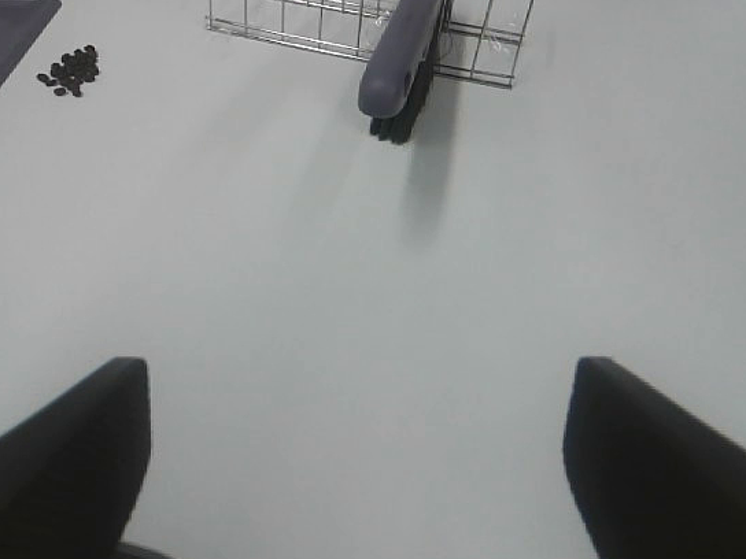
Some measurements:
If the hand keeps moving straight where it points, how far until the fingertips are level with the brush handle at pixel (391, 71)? 0.305 m more.
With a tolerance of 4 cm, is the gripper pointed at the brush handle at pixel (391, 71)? yes
